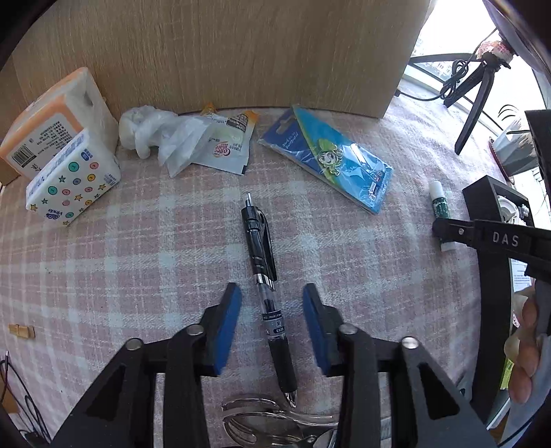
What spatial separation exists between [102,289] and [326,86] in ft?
0.804

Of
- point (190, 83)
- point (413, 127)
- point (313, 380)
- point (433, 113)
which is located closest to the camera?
point (313, 380)

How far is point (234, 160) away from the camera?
0.146 meters

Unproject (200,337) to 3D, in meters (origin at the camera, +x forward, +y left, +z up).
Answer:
(0.072, 0.028, -0.041)

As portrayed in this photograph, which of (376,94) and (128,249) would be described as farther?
(376,94)

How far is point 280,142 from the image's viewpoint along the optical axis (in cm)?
15.2

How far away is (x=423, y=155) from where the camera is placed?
18.5 centimetres

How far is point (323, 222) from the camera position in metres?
0.143

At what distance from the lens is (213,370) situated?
0.062m

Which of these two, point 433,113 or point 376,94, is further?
point 433,113

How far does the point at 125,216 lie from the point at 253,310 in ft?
0.366

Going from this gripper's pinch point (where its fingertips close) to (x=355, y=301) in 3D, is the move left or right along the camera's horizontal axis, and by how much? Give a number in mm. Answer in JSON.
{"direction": "right", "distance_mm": 56}

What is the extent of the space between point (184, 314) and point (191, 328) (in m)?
0.045

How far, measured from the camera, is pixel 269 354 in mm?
115

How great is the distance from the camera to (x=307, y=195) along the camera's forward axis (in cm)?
14.8

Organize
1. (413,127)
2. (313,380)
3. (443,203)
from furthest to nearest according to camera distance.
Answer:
(413,127) → (443,203) → (313,380)

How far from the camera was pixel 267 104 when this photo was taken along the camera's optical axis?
0.547ft

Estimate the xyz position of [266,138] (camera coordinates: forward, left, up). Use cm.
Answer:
(15.3, 0.5, 7.3)

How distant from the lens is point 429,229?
6.18 inches

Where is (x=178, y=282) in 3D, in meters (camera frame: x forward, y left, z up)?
(0.120, 0.058, -0.031)

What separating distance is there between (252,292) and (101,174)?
139mm

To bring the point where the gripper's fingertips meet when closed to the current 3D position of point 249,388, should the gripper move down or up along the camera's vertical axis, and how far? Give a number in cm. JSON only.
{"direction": "down", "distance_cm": 6.4}

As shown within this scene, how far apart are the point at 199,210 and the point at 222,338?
0.086m

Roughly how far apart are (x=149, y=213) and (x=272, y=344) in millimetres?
117

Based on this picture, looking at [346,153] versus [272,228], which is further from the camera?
[346,153]

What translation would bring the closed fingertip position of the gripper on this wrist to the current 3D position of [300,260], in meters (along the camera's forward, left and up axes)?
(0.003, -0.018, 0.017)

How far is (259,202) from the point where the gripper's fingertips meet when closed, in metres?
0.057
